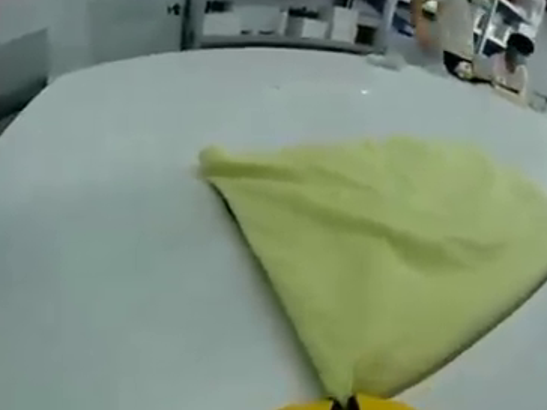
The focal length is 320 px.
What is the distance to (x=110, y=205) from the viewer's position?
0.223m

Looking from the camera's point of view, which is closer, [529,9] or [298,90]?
[298,90]

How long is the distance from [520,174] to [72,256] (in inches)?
19.71

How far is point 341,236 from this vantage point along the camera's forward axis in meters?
0.187

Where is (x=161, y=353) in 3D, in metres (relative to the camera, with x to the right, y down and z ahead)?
(-0.055, 0.065, 0.130)

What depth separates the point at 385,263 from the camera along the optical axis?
0.169 meters

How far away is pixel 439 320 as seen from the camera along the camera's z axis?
13.9cm

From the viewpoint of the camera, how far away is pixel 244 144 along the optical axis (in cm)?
31.3

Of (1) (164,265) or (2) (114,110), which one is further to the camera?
(2) (114,110)

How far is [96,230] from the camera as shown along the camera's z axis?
198mm

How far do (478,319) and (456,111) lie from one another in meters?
0.593

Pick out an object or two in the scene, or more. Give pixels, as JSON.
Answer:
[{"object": "white round-edged bench", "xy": [71, 284]}]

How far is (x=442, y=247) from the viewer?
7.24 inches

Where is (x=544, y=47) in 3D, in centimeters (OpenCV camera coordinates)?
(391.3, -276.0, 319.1)

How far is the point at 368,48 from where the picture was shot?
2.396 meters

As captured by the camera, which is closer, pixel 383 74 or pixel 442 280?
pixel 442 280

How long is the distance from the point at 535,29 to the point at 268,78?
518.7 cm

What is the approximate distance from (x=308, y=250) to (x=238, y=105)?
0.301 metres
